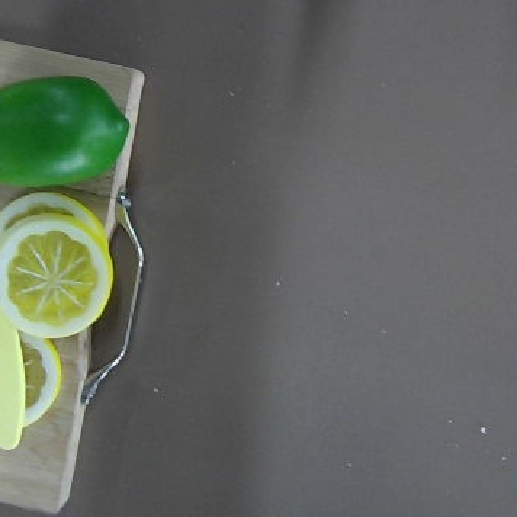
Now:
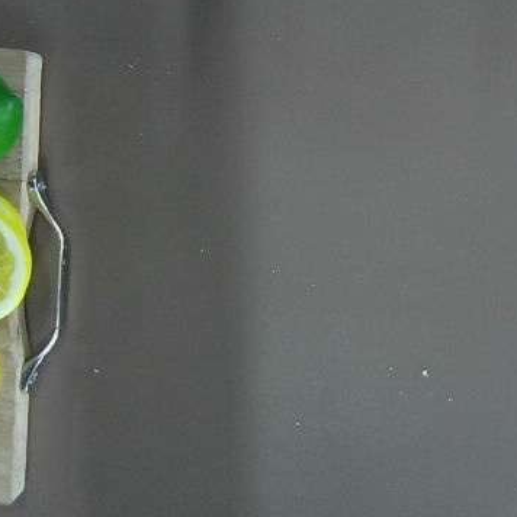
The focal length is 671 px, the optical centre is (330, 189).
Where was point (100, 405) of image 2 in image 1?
[156, 425]
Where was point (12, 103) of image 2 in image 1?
[122, 125]
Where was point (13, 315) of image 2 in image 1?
[85, 329]
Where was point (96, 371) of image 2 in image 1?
[156, 390]
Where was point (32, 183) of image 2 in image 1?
[120, 200]
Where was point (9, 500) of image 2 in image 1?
[54, 509]
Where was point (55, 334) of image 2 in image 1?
[123, 351]
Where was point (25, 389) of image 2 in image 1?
[85, 402]
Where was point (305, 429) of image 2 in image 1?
[357, 472]
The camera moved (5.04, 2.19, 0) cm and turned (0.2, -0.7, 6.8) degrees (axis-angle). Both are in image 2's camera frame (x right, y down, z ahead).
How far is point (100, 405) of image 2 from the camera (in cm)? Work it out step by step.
Same point in image 1: (156, 425)
Lens distortion: small
Corrected for the turn = (156, 425) rotated by (-0.2, 0.7, -6.8) degrees = (194, 445)
Parallax in x = 194 - 100 = 94 px
Pixels from centre = 194 - 330 = -136 px
Depth = (focal length * move right - pixels from centre * move ahead) / parallax = (671 * 5.04 - (-136) * 0) / 94 = (3381.84 - 0) / 94 = 3381.84 / 94 = 36.0 cm
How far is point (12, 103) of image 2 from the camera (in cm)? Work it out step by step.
Same point in image 1: (122, 125)
Lens distortion: small
Corrected for the turn = (122, 125) rotated by (-0.2, 0.7, -6.8) degrees = (125, 152)
Parallax in x = 125 - 12 = 113 px
Pixels from centre = 125 - 330 = -205 px
Depth = (focal length * move right - pixels from centre * move ahead) / parallax = (671 * 5.04 - (-205) * 0) / 113 = (3381.84 - 0) / 113 = 3381.84 / 113 = 29.9 cm
